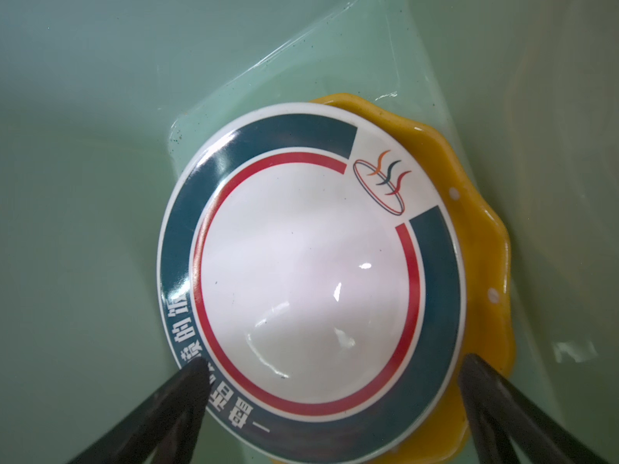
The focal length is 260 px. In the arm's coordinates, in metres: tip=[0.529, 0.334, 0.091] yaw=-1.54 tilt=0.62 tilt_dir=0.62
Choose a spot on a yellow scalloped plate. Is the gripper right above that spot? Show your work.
Yellow scalloped plate: at (439, 437)
Going straight down, the gripper lands at: (358, 333)
Gap right in the picture: about 0.037 m
Gap up in the picture: about -0.042 m
Picture right, in the arm's axes = (cos(yaw), sin(yaw)) = (cos(-1.54), sin(-1.54)) = (0.031, -1.000)
Picture up, in the arm's axes = (-sin(yaw), cos(yaw)) = (1.000, 0.031)
Move = gap right * picture right + gap up * picture up = 0.037 * (0.031, -1.000) + (-0.042) * (1.000, 0.031) = (-0.041, -0.038) m
Target = tip + move = (0.529, 0.334) + (-0.041, -0.038) = (0.488, 0.296) m
Distance to move = sqrt((-0.041)^2 + (-0.038)^2) = 0.056 m
Lined up (within 0.02 m)? 0.056 >= 0.02, so no
